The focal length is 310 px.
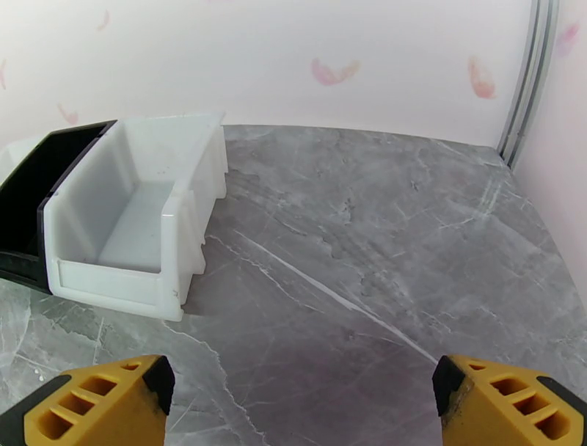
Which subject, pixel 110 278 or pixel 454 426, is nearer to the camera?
pixel 454 426

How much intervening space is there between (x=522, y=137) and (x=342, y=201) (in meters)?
0.35

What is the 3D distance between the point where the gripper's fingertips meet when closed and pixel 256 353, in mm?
107

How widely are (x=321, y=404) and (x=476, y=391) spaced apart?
0.12 m

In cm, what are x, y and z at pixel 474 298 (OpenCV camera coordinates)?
(14.2, 5.9, 21.6)

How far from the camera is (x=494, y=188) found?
12.89 inches

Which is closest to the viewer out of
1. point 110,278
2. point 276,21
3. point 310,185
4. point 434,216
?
point 110,278

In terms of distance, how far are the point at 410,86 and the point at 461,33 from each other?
0.12 metres

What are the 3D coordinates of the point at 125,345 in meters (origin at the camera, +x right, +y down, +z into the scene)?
(-0.125, 0.086, 0.179)

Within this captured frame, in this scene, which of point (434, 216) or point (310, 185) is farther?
point (310, 185)

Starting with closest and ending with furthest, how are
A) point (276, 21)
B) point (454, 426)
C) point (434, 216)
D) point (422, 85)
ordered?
point (454, 426) → point (434, 216) → point (276, 21) → point (422, 85)

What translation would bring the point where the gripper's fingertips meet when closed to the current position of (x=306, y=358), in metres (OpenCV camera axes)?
(0.001, 0.036, 0.095)

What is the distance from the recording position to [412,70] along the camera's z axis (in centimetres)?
36.9

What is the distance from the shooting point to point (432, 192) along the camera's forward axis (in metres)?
0.31

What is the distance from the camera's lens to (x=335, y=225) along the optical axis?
10.70 inches

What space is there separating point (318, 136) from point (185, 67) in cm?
22.1

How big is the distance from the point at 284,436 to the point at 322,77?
1.337 ft

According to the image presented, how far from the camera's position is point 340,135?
392 millimetres

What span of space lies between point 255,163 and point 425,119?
266mm

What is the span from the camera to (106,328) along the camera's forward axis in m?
0.19

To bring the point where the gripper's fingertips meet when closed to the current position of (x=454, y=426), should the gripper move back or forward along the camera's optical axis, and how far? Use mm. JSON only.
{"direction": "back", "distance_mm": 20}

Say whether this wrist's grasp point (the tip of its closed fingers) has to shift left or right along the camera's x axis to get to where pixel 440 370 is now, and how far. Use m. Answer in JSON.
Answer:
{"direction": "right", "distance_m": 0.045}

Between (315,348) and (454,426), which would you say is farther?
(315,348)

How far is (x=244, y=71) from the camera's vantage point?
15.15 inches

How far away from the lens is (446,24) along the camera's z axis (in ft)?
1.03

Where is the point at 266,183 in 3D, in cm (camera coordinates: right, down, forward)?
(-3.5, -4.2, 31.3)

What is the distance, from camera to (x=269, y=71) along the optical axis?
385 millimetres
